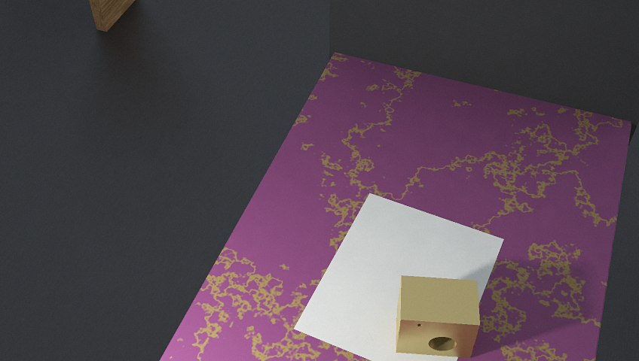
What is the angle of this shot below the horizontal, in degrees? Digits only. 48
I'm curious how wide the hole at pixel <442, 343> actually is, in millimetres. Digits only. 37
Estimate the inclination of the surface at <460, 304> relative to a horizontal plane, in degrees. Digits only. 0
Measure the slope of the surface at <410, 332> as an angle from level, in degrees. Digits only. 90
